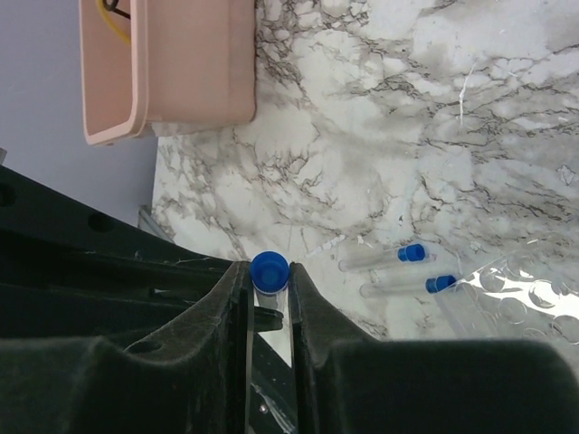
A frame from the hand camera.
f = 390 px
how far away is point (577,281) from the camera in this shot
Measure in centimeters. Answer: 22.0 centimeters.
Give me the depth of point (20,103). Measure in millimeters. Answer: 593 millimeters.
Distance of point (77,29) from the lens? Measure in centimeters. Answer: 60.1 centimeters.
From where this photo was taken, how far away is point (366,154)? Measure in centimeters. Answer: 33.2 centimeters.
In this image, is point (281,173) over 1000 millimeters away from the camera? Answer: No.
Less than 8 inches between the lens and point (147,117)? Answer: No.
